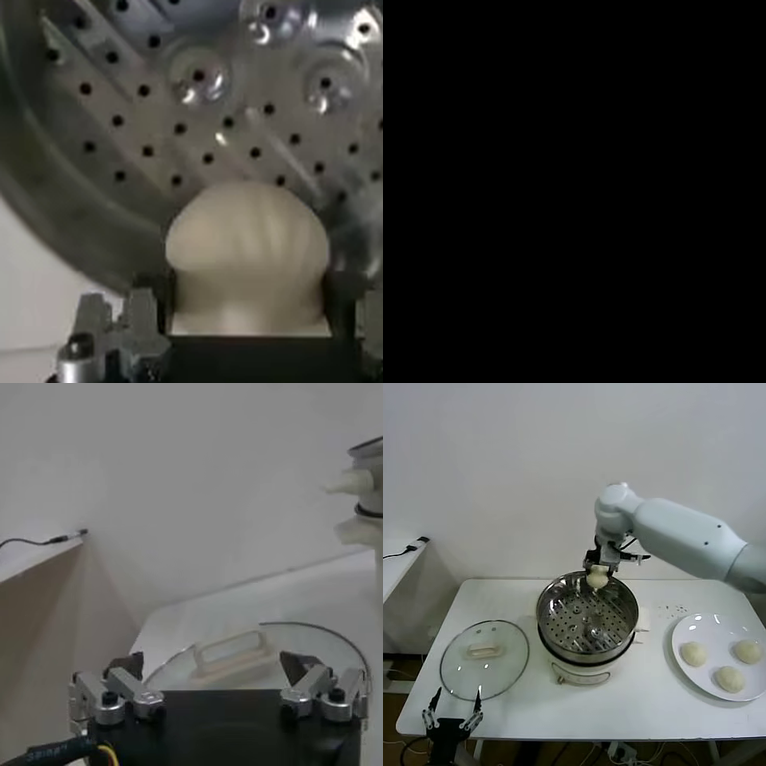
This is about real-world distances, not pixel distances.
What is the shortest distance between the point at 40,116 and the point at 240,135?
106 millimetres

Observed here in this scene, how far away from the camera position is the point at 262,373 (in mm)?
155

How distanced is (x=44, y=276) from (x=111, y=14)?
12.00 inches

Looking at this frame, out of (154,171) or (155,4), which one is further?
(154,171)

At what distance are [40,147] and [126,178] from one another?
0.05 metres

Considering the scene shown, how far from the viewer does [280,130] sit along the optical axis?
30.9 centimetres

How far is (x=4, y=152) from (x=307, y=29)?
16.3cm

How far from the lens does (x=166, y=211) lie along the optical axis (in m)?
0.32

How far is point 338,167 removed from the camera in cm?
31.8

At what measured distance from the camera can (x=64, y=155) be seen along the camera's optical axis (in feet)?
0.98

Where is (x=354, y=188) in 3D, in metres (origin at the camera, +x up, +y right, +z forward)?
(0.002, 0.094, 0.323)

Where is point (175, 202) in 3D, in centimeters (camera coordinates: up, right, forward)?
(-0.6, -0.9, 32.1)

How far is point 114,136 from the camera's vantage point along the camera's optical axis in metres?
0.30

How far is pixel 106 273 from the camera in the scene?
0.901 ft

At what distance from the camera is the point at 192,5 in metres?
0.28

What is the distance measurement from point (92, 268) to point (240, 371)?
0.426ft

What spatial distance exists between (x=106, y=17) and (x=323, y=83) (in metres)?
0.12

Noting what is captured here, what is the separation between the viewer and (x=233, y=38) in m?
0.29

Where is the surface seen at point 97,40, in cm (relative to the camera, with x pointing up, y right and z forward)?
(7.7, -4.8, 28.5)
